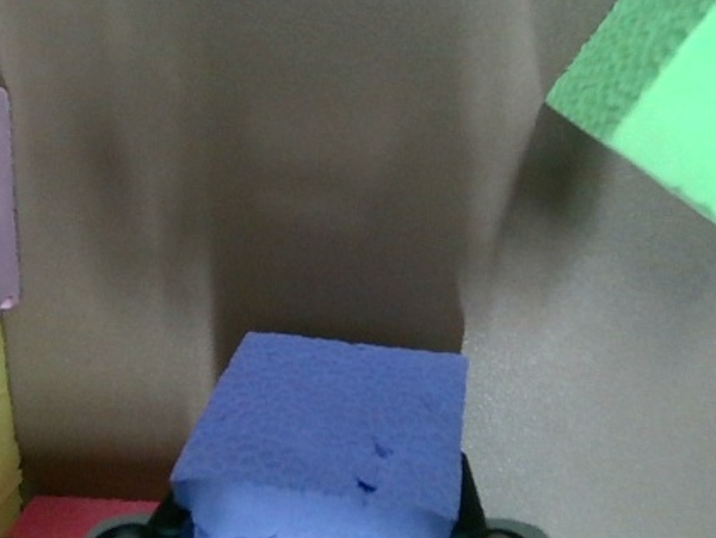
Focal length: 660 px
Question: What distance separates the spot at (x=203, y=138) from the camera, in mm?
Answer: Roughly 166 mm.

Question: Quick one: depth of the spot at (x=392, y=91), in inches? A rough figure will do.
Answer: Roughly 6 in.

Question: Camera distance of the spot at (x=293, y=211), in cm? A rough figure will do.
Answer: Roughly 17 cm.

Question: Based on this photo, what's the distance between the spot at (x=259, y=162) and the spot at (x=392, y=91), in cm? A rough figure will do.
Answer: Roughly 4 cm.

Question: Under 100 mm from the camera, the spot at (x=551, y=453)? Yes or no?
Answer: No.

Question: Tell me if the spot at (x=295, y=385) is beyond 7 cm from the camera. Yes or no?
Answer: Yes.

